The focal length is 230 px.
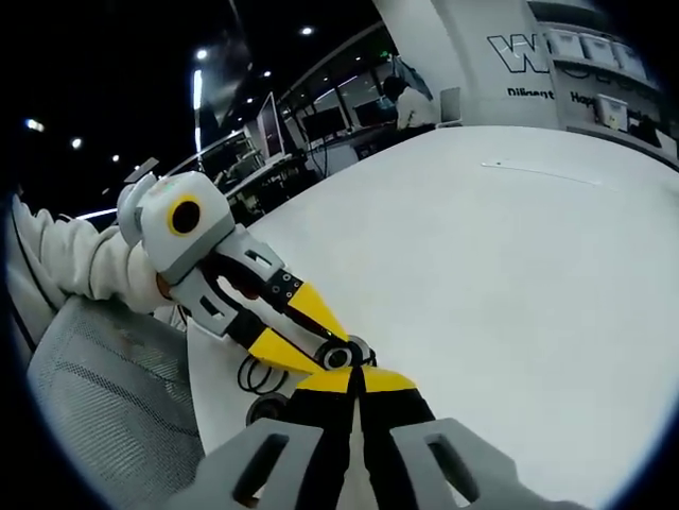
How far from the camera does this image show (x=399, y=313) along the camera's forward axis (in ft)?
0.566

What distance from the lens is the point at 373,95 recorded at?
9.092 feet

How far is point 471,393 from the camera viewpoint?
0.331ft

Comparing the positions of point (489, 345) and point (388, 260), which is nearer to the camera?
point (489, 345)

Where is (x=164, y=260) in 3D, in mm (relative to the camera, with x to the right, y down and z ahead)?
(-126, 0, 117)

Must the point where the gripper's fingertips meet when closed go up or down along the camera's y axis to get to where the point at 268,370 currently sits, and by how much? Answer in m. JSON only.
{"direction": "down", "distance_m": 0.030}

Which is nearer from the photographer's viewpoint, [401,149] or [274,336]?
[274,336]

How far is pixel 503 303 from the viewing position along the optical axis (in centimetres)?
13.8

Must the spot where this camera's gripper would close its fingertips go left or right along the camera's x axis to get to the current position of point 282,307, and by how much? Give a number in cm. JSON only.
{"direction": "left", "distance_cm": 5.0}

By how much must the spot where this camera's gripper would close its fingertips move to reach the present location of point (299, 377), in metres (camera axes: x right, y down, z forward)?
(-0.041, 0.028, 0.030)

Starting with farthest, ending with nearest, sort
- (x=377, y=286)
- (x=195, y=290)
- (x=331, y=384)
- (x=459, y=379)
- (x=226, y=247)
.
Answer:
(x=377, y=286), (x=226, y=247), (x=195, y=290), (x=459, y=379), (x=331, y=384)

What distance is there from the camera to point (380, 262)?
0.235 meters

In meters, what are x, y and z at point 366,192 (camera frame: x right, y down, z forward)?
(0.036, -0.134, 0.427)

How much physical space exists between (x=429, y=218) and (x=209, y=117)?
4.490m

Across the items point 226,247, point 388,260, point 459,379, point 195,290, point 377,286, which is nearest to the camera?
point 459,379

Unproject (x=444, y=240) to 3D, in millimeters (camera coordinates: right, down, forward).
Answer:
(102, -22, 225)

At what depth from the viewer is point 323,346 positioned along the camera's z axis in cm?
14.8

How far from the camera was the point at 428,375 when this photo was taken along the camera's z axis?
0.123 meters

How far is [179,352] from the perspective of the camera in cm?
23.5

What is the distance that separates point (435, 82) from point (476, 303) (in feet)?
8.075

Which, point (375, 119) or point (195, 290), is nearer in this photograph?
point (195, 290)

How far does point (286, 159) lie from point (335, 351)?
2.268 ft

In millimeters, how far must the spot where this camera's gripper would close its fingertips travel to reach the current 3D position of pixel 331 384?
45

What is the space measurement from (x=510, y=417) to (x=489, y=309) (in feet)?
0.269

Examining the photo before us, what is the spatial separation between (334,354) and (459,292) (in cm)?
10.8

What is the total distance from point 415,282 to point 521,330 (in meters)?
0.102

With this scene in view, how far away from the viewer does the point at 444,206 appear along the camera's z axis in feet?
0.924
